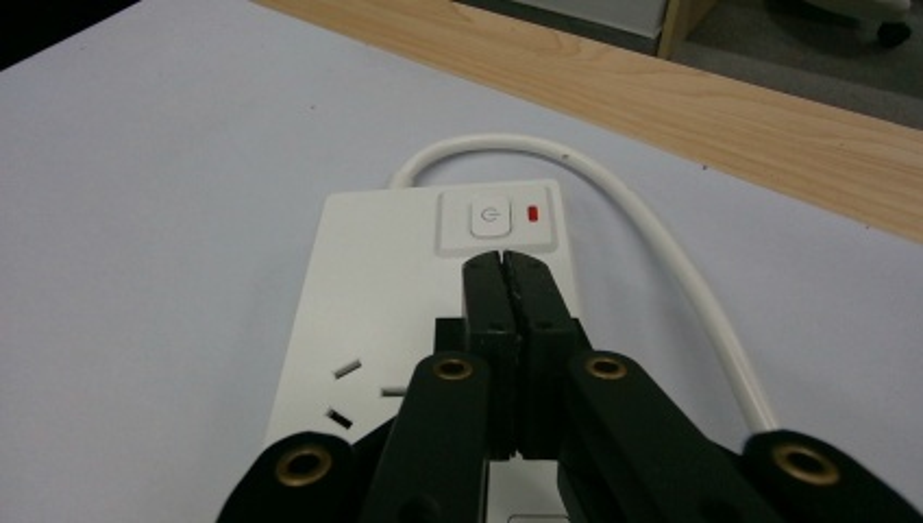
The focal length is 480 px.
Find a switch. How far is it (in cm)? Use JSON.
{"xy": [490, 223], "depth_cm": 15.3}
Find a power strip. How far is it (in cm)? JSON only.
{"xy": [399, 236], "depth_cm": 15.7}
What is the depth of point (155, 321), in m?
0.179
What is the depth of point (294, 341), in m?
0.138
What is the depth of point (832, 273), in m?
0.159
